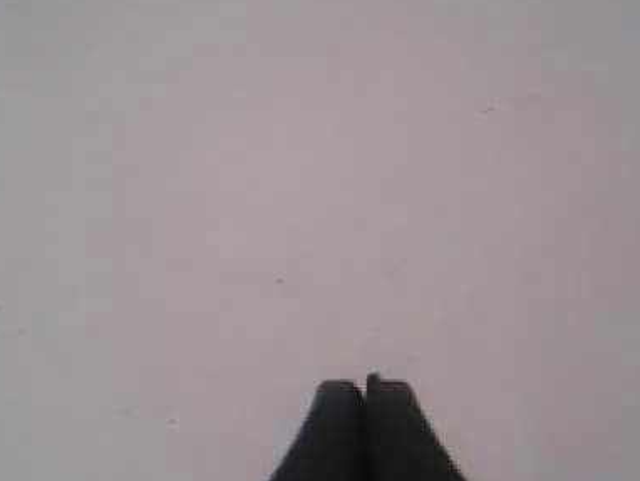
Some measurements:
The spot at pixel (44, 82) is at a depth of 18.7 inches.
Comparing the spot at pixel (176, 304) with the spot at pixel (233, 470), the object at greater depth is the spot at pixel (176, 304).
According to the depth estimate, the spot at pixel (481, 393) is 11.2 inches from the camera.
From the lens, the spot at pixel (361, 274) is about 13.2 inches away.
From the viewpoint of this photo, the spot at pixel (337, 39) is 19.4 inches away.
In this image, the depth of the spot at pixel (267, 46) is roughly 19.3 inches.
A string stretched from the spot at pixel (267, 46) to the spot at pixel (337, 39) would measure 1.7 inches.
